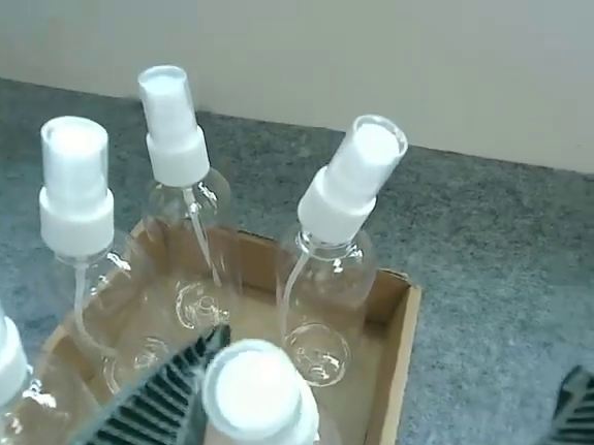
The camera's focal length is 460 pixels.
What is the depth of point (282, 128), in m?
0.383
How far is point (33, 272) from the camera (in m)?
0.284
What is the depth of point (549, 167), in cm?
35.3
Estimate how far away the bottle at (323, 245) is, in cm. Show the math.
Physical span ~ 3.6 cm
Edges: (284, 235), (374, 258)
Apparent span = sqrt((374 - 284)**2 + (258 - 235)**2) = 93 px
Distance from the camera = focal length * physical span / apparent span = 460 * 3.6 / 93 = 17.8 cm
